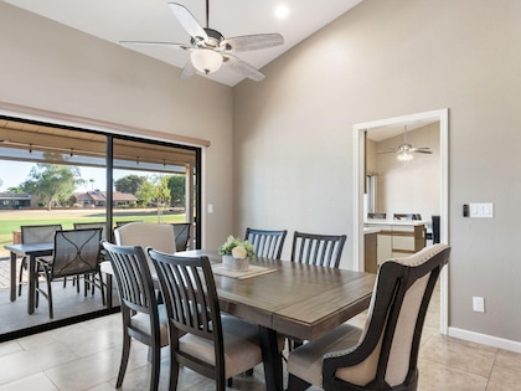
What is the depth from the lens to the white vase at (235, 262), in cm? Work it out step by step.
Edges: (222, 262), (249, 265)
True size across the view ≈ 19.7 cm
Apparent size = √((249 − 222)² + (265 − 262)²) = 27 px
Focal length ≈ 340 px
Distance from the camera = focal length × true size / apparent size = 340 × 19.7 / 27 = 248.1 cm
